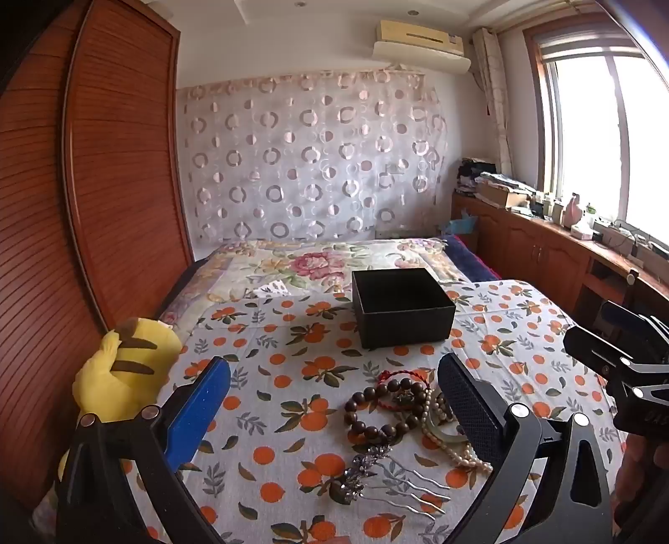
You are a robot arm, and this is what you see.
the point at (455, 116) range from camera (m): 1.79
far object the point at (458, 398) vs the point at (266, 342): point at (266, 342)
sensor-to-point at (428, 189) distance (m): 2.08
the point at (411, 205) observed depth (m): 2.14
the point at (315, 230) observed depth (m): 2.22
sensor-to-point at (476, 142) distance (m): 1.90
3D dist the point at (455, 116) to the point at (266, 342) (m): 2.48
